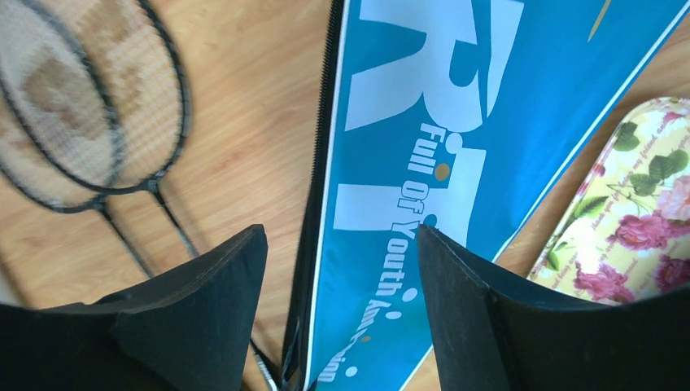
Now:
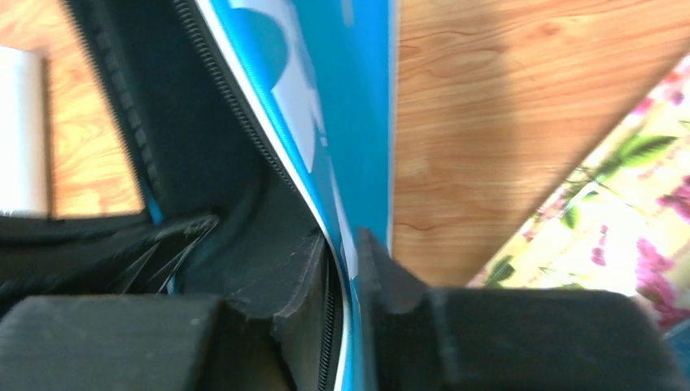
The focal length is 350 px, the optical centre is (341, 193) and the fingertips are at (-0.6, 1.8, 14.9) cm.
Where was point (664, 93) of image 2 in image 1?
[594, 172]
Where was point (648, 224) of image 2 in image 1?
[605, 256]
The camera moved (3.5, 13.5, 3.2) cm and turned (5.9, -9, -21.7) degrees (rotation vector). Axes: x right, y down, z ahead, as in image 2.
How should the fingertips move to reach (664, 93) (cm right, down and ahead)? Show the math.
Same point in image 1: (594, 172)
Lens distortion: small
Corrected for the turn = (594, 172) rotated by (-5.9, 9, 21.7) degrees = (673, 328)
Parallax in y = 328 - 93 = 235 px
Pixels from centre = 328 - 193 = 135 px
Depth = (focal length * move down - pixels from centre * move ahead) / parallax = (350 * 13.5 - 135 * 3.2) / 235 = (4725 - 432) / 235 = 4293 / 235 = 18.3 cm
Right of the camera: about 17.1 cm
Down from the camera: about -5.3 cm
Offset = (right, down, depth) - fingertips = (17.1, -5.3, 18.3) - (-0.6, 1.8, 14.9) = (17.7, -7.1, 3.4) cm
Between the fingers? no
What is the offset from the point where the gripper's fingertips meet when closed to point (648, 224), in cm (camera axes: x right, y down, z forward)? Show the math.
Same point in image 1: (605, 256)
Lens distortion: small
Corrected for the turn = (605, 256) rotated by (-5.9, 9, 21.7) degrees = (656, 429)
Parallax in y = 429 - 224 = 205 px
Pixels from centre = 429 - 193 = 236 px
Depth = (focal length * move down - pixels from centre * move ahead) / parallax = (350 * 13.5 - 236 * 3.2) / 205 = (4725 - 755.2) / 205 = 3969.8 / 205 = 19.4 cm
Right of the camera: about 17.3 cm
Down from the camera: about 1.7 cm
Offset = (right, down, depth) - fingertips = (17.3, 1.7, 19.4) - (-0.6, 1.8, 14.9) = (17.9, -0.1, 4.5) cm
Between the fingers? no
